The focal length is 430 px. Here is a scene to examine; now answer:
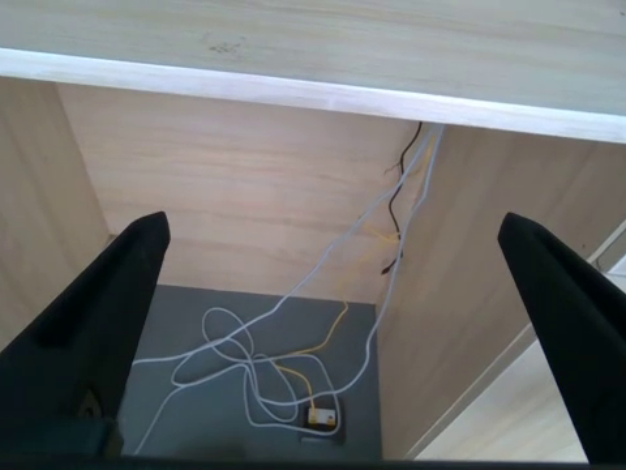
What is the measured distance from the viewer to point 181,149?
2.956 ft

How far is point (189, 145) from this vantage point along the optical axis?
2.936ft

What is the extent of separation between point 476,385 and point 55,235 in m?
0.774

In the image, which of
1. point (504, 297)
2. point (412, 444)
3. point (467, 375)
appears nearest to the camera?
point (504, 297)

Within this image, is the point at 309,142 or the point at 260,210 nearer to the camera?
the point at 309,142

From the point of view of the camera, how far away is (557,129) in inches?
9.63

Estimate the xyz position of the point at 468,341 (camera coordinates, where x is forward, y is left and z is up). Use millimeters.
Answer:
(661, -234, -159)

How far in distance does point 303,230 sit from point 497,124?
0.839 m

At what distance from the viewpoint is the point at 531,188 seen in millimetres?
529

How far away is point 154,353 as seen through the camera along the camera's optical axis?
1147mm

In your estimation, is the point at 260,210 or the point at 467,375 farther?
the point at 260,210

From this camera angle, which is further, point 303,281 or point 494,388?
point 303,281

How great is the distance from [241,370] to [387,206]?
1.840 ft

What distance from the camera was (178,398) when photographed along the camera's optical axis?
1.088m

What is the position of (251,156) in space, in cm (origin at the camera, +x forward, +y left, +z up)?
(90.9, 12.4, 16.0)

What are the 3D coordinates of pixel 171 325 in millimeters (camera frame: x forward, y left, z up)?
(1197, 380, -247)

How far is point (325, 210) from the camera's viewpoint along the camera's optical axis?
1.022m

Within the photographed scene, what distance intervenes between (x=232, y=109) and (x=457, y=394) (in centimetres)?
63.1

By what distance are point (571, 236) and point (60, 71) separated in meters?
0.457

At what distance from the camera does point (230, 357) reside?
115.6 centimetres

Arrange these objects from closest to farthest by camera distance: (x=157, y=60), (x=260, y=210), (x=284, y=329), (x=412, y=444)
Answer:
(x=157, y=60), (x=412, y=444), (x=260, y=210), (x=284, y=329)

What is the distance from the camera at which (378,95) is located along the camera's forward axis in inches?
9.12

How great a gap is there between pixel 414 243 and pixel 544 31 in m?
0.652
